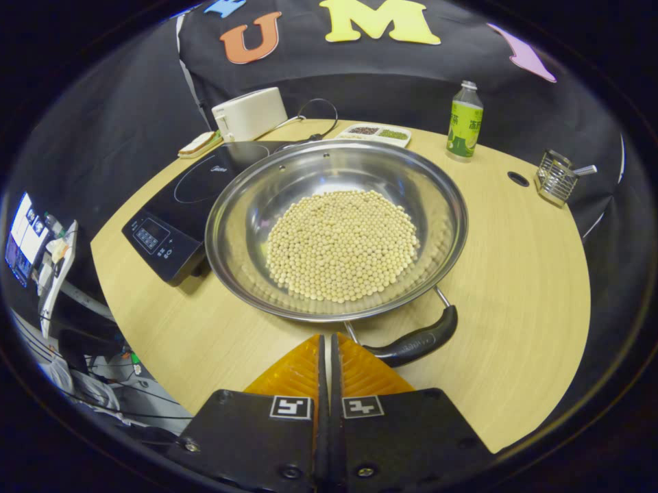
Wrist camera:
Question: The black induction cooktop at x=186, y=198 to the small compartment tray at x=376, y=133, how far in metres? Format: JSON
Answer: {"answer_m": 0.442}

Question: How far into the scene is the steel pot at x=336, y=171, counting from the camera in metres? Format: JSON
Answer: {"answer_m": 0.297}

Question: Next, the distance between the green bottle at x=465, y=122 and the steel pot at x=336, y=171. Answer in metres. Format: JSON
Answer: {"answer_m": 0.291}

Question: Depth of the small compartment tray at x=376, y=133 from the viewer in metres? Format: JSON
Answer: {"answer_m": 0.455}

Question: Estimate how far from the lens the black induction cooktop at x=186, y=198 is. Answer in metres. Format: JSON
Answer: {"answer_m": 0.308}

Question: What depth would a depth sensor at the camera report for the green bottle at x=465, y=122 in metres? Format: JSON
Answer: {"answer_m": 0.294}

